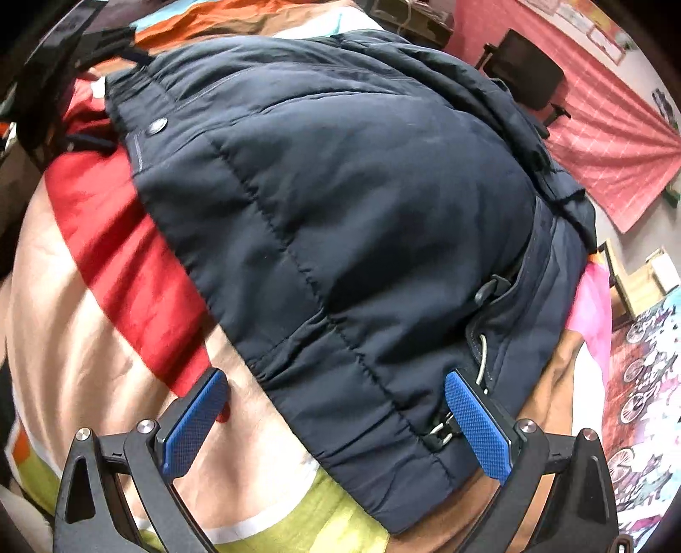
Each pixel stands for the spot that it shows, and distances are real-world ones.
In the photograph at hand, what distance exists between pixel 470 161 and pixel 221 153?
0.154 metres

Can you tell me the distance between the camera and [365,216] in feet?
0.408

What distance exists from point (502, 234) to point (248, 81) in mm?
216

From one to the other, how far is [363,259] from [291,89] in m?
0.134

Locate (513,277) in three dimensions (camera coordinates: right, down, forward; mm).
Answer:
(131, -13, 165)

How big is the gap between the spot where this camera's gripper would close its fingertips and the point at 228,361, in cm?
6.4

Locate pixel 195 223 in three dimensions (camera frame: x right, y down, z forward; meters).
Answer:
(-0.073, -0.036, 0.117)

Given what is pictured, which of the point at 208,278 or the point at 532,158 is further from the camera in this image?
the point at 532,158

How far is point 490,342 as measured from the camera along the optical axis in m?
0.154

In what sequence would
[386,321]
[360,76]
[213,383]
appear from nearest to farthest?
1. [213,383]
2. [386,321]
3. [360,76]

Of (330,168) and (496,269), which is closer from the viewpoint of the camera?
(330,168)

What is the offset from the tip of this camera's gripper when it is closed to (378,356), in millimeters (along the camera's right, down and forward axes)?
(20, -4, 3)

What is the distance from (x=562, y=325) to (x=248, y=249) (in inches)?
11.61

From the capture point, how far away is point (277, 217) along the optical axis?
12.1cm

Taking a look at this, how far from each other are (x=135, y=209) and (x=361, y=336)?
0.554ft

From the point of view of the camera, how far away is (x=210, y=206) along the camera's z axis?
0.118 m

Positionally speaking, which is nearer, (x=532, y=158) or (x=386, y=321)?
(x=386, y=321)

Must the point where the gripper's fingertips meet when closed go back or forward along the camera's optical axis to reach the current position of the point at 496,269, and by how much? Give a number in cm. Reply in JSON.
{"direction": "forward", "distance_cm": 2.4}

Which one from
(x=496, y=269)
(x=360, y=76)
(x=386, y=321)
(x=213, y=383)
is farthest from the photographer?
(x=360, y=76)

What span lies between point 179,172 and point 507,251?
21.5 cm

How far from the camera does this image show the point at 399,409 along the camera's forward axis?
0.428 ft

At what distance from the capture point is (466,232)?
0.452 ft

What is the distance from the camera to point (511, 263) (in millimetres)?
163

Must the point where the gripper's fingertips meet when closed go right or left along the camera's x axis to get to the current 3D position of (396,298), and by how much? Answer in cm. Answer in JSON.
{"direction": "right", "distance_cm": 2.8}

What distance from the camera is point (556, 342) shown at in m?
0.194

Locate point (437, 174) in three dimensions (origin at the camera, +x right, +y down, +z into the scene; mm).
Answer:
(57, -68, 131)

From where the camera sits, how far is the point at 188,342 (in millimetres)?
132
